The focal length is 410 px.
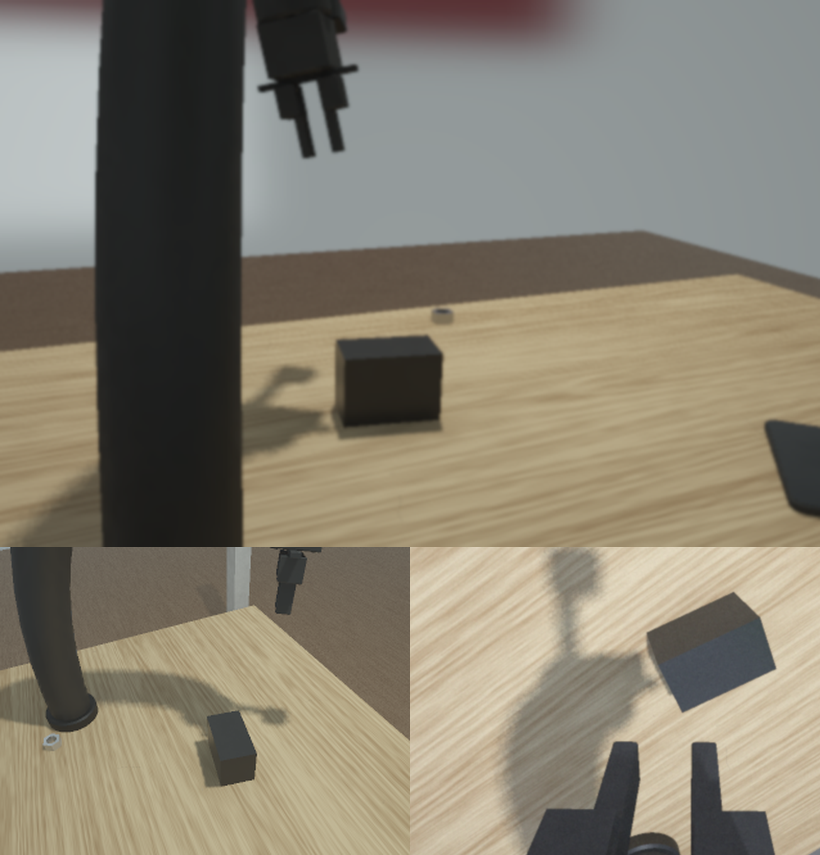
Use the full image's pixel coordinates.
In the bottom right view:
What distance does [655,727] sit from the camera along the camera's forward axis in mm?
433

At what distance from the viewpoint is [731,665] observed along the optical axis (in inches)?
12.79

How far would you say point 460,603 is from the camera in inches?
13.68

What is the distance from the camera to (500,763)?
439 millimetres

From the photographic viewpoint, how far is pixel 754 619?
0.999 feet

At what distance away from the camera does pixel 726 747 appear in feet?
1.496

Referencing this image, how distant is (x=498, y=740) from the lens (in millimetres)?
424

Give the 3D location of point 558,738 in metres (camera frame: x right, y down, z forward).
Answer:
(-0.053, 0.036, 0.429)

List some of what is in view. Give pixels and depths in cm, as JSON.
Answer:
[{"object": "block", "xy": [712, 651], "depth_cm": 31.6}]

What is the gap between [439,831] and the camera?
0.480 m
